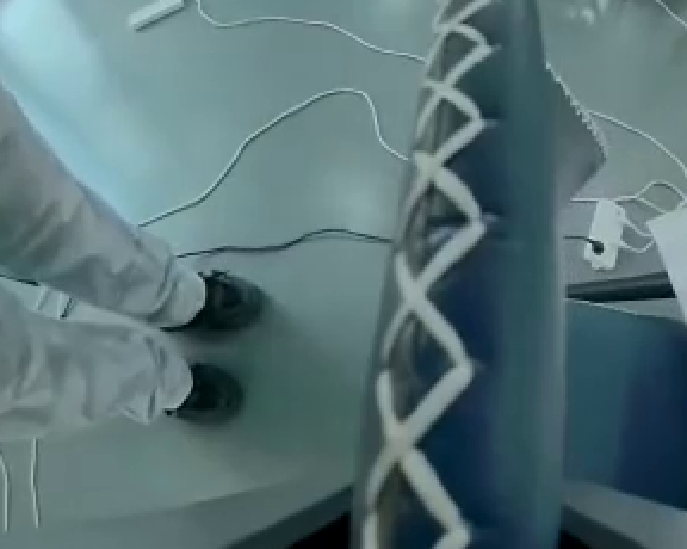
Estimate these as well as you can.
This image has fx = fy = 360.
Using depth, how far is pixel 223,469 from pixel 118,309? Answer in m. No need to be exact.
0.40 m.
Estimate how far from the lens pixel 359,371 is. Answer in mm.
797 mm.
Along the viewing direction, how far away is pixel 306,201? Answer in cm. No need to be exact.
94 cm.
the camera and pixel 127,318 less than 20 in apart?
Nope.
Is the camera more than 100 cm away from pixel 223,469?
Nope.
